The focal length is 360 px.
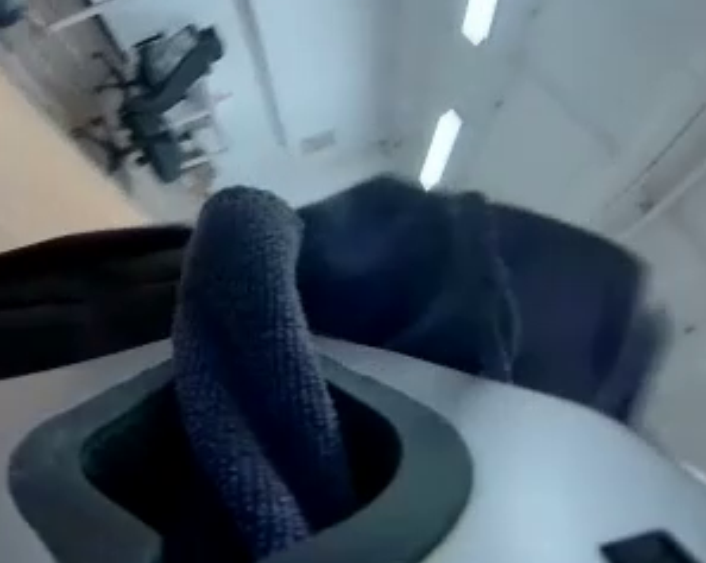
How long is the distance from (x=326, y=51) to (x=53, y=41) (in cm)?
288.9

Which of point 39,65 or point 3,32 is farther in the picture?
point 39,65

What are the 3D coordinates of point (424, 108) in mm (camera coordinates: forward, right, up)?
(4264, 990, 2100)

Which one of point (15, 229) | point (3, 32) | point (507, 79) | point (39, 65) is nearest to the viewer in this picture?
point (15, 229)

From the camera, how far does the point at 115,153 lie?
1860mm

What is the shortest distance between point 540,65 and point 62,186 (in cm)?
338.4

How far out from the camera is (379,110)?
15.806 ft

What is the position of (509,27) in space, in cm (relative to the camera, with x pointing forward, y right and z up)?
(255.7, 147.1, 198.8)

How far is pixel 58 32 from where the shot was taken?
1.439 m

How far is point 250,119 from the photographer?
4081 millimetres

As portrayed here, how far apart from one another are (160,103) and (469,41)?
2928 mm

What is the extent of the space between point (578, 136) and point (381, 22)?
2.359 m

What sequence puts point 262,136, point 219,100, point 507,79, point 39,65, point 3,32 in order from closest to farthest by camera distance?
point 3,32 < point 39,65 < point 507,79 < point 219,100 < point 262,136

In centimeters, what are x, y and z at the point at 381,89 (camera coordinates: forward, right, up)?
(441.5, 48.9, 250.0)

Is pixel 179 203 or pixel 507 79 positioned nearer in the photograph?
pixel 507 79

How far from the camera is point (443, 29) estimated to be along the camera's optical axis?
3.133 metres

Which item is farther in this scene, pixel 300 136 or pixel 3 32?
pixel 300 136

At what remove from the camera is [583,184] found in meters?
2.970

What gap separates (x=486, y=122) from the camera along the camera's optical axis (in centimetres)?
357.8

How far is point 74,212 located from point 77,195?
3.4 centimetres

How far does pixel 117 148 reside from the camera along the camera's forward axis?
6.121ft

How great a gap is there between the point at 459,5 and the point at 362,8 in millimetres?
1037

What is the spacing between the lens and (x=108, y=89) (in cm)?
208.9
